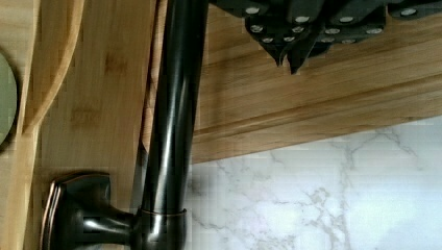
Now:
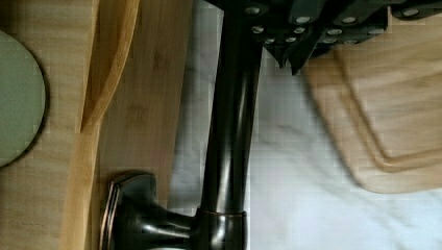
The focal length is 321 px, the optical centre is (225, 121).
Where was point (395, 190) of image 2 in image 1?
hidden
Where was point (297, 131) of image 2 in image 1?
hidden
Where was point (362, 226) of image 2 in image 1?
hidden
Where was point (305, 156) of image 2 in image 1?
hidden
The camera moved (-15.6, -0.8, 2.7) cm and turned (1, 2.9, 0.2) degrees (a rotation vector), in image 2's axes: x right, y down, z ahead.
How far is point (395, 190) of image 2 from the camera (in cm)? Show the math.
Same point in image 1: hidden, so can't triangulate
Depth by eye ≈ 21.0 cm
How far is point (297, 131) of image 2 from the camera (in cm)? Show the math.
Same point in image 1: hidden, so can't triangulate
Depth by eye ≈ 24.5 cm
